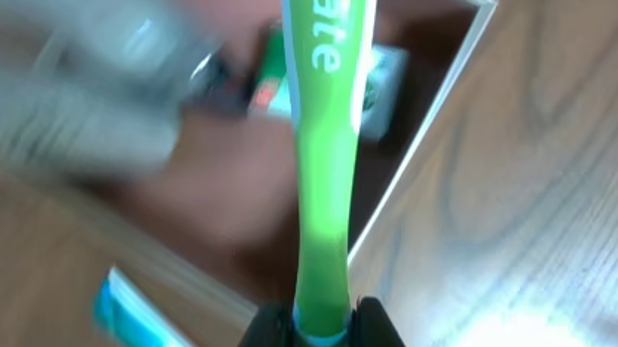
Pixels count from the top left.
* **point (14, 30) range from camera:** 35.1cm
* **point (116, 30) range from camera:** 19.9cm
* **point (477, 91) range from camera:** 32.1cm
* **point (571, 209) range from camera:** 31.4cm
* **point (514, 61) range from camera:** 32.0cm
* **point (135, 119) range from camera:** 24.6cm
